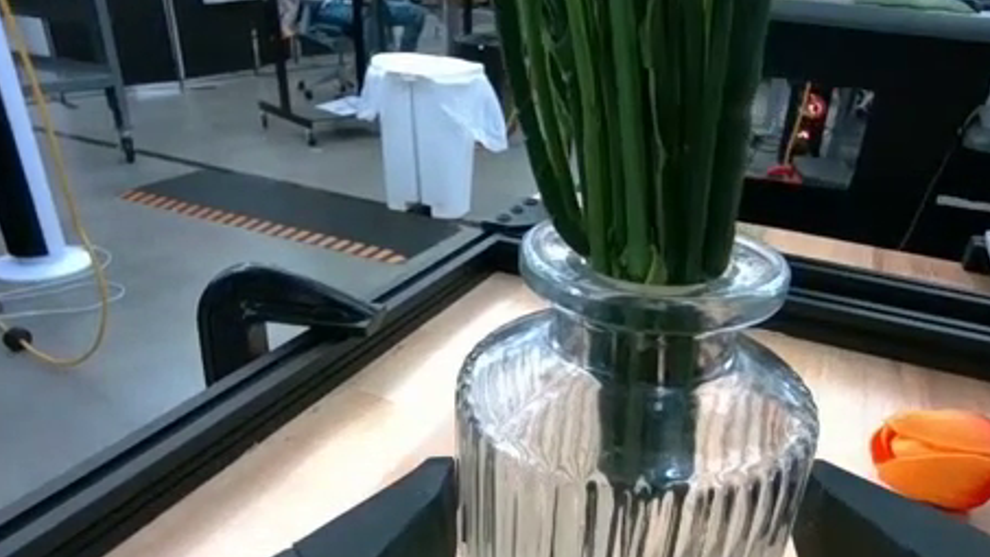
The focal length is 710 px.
Query: How far off is the orange tulip @ column 938, row 448 from the hand's fingertips? (in millimetres)
Result: approx 181 millimeters
Query: How far off is the small vase @ column 637, row 424 from the hand's fingertips? (in millimetres)
Result: approx 22 millimeters
